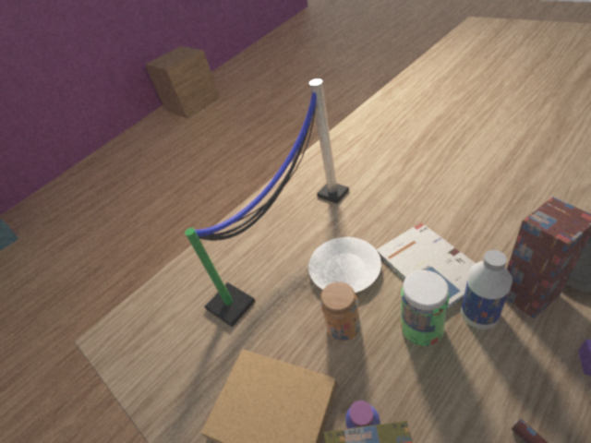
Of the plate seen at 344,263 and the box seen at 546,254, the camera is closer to the box.
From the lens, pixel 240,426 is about 0.58m away.
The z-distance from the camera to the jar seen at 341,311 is 0.61m.
